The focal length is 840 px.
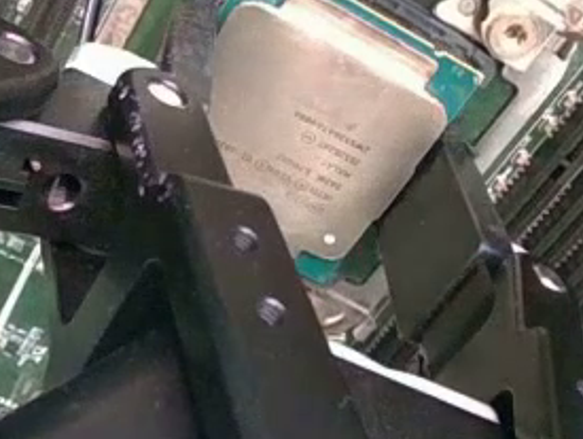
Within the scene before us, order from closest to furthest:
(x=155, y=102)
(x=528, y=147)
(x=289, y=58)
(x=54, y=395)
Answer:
(x=54, y=395) → (x=155, y=102) → (x=289, y=58) → (x=528, y=147)

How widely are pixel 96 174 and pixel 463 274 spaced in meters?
0.057

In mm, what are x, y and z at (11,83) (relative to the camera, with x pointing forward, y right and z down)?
(95, -32, -16)

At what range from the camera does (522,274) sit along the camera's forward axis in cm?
12.1

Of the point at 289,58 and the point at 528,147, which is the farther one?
the point at 528,147

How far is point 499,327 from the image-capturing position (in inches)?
4.45

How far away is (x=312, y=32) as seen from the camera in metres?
0.135

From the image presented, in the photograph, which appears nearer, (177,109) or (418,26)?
(177,109)

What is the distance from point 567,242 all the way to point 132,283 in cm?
10.9

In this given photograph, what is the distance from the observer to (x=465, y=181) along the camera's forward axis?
13.9cm

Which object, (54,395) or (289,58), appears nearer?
(54,395)

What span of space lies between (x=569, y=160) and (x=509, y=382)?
0.240ft

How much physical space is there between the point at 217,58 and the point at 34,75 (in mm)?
44

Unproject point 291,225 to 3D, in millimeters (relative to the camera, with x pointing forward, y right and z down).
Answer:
(156, 0, 1)

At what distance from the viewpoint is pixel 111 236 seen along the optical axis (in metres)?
0.108

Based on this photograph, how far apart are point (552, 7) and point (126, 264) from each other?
3.63 inches

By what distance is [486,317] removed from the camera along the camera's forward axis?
118mm

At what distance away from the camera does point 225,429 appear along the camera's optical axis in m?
0.068

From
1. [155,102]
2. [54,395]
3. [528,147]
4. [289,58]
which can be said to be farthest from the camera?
[528,147]

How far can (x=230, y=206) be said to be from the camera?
3.56 inches

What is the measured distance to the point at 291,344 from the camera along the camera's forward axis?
7.6 cm

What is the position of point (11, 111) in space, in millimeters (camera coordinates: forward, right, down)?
(96, -33, -13)

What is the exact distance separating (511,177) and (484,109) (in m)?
0.016
